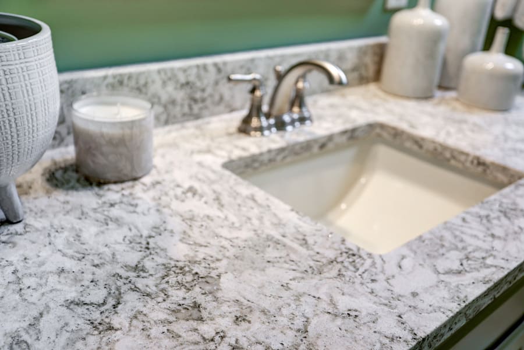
is the white candle at x=112, y=137 thinner than 200 millimeters across
True or false? True
Actual length of the brushed nickel faucet at x=284, y=98, please. [millimeters] Just the number. 155
What's the depth of the white candle at x=112, y=137 in this frame, in millimeters? Just the number. 866
